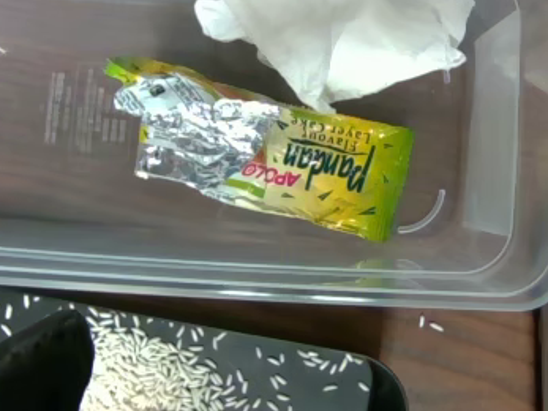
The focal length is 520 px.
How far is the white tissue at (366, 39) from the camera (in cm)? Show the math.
True size ≈ 10.5 cm
Opposite edges: (215, 39), (461, 39)
Size in the image = 461 − 215 = 246 px
Depth = focal length × true size ÷ size in the image = 520 × 10.5 ÷ 246 = 22.2 cm
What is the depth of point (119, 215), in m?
0.254
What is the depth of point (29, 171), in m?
0.254
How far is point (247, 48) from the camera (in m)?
0.262
